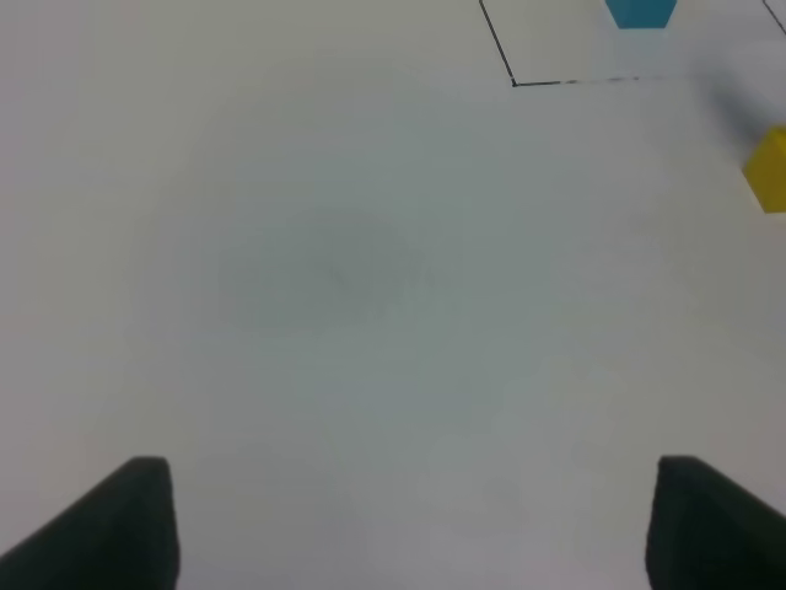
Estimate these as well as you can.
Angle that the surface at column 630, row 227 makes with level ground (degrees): 0
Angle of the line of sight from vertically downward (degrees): 34
